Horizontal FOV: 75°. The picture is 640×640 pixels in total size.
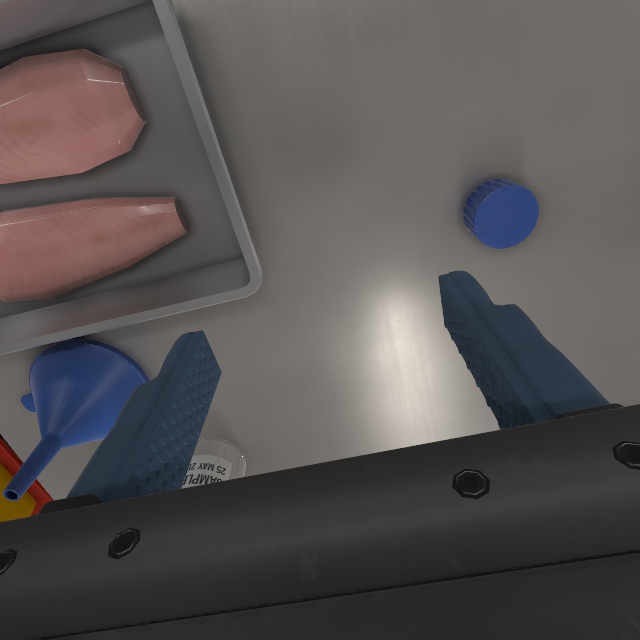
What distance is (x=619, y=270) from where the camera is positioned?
353 mm

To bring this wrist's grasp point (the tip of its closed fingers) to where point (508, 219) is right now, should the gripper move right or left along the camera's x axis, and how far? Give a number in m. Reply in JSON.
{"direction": "right", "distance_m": 0.137}

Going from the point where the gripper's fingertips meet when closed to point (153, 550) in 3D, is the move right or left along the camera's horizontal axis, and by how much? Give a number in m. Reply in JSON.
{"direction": "left", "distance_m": 0.025}

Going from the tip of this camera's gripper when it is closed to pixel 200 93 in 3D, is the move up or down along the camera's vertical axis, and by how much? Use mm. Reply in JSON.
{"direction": "up", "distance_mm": 137}

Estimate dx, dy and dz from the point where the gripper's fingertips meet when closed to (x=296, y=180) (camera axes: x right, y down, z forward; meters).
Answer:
(-0.019, -0.109, 0.167)

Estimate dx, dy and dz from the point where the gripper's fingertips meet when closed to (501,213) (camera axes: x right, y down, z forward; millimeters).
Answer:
(131, -80, 152)

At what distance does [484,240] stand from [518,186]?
0.043 meters

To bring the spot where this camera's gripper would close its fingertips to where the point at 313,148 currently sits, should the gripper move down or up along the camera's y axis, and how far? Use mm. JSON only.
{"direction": "up", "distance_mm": 129}

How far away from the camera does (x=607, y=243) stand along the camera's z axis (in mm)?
342

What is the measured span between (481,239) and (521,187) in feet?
0.142

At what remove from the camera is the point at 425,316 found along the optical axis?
0.374 m

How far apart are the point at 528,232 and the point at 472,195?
0.162 ft

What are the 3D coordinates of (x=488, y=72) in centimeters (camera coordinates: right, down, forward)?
(11.5, -16.9, 28.6)

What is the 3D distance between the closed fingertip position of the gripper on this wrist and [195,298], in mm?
186

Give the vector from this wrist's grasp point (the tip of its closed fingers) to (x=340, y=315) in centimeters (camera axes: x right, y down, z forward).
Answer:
(1.7, -0.6, 22.1)

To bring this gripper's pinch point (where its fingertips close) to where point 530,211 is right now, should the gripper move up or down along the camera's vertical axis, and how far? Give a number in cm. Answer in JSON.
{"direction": "up", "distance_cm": 8.1}

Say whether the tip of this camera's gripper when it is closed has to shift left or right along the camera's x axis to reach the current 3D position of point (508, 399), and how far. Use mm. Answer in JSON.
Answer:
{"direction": "right", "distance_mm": 40}

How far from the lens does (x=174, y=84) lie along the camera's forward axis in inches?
11.31

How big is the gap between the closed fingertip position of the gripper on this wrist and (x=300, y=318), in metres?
0.223

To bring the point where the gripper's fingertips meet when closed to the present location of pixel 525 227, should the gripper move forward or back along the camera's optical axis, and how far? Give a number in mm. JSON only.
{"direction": "forward", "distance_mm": 157}
